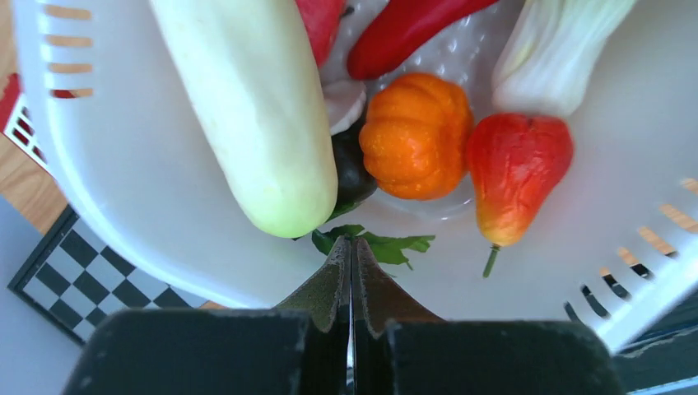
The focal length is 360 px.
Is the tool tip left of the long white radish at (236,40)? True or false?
False

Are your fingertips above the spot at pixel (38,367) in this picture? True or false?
True

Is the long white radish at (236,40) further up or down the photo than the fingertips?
Up

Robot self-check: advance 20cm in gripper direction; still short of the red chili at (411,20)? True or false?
False

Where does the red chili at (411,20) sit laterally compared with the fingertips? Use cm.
Right by 3cm

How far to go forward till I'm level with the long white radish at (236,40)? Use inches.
3in

